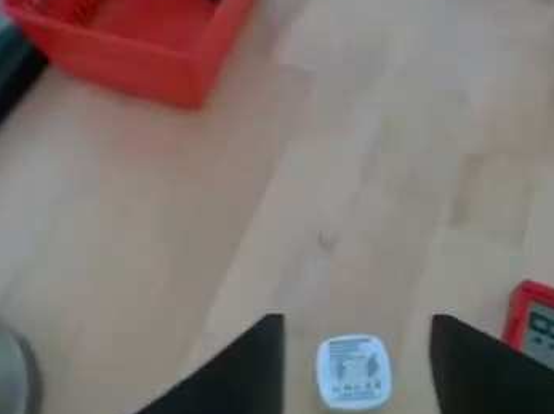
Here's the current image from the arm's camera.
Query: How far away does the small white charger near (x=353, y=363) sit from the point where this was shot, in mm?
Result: The depth is 212 mm.
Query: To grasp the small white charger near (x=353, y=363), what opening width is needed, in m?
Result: 0.030 m, roughly.
